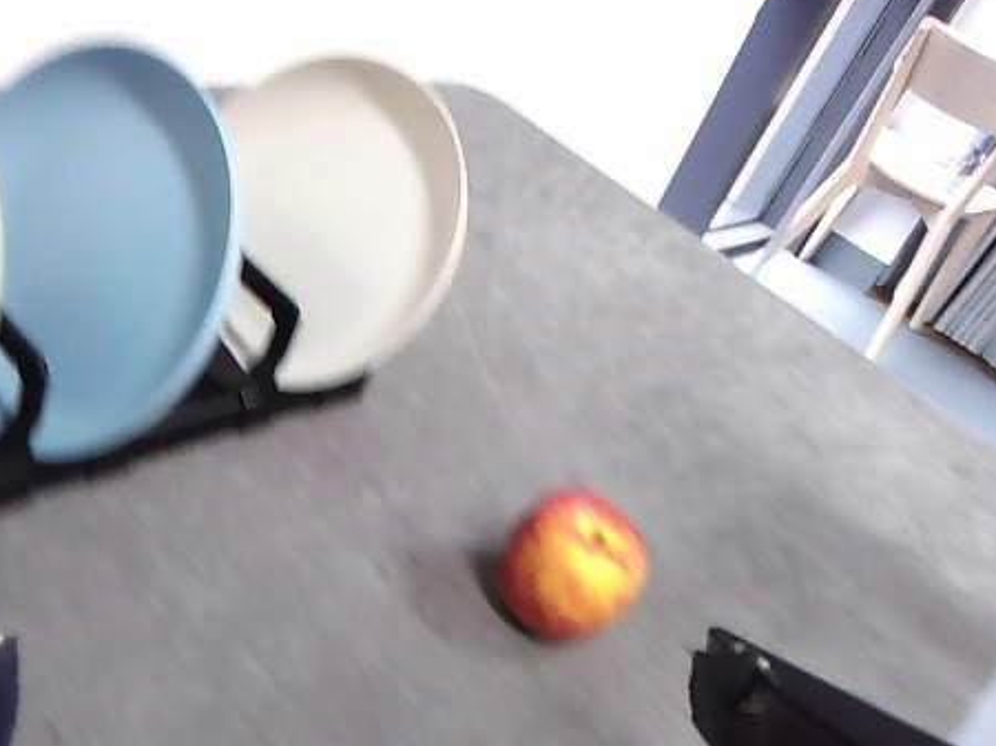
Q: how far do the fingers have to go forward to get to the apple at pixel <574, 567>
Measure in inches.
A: about 13.3 inches
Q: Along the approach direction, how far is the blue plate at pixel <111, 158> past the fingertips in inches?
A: about 16.1 inches
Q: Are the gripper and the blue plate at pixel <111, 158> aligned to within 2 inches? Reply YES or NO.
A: NO
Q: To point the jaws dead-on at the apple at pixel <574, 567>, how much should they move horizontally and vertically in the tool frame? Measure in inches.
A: right by 4.2 inches; down by 6.0 inches
